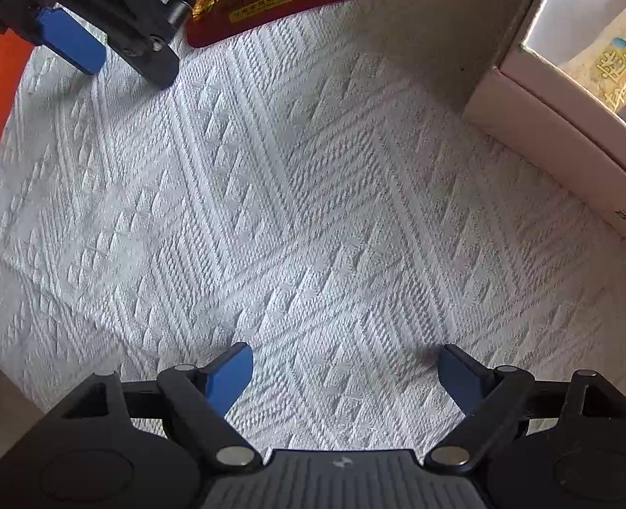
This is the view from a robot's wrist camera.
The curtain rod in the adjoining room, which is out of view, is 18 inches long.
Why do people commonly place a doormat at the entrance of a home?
A doormat allows people to wipe dirt and moisture from their shoes before entering.

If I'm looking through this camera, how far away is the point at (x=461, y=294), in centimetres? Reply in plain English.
The point at (x=461, y=294) sits about 14.6 centimetres away.

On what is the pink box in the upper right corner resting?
The pink box is resting on a pale patterned fabric.

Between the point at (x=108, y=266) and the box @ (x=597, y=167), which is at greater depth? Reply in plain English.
It's the point at (x=108, y=266).

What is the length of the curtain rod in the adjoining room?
18 inches.

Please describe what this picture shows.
The picture shows a black gripper with blue fingertips above a white textured cloth, with part of a pink box holding a package at the upper right, and a dark red item and another black and blue device at the upper left.

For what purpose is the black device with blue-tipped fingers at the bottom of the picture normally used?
Gripping and picking up objects.

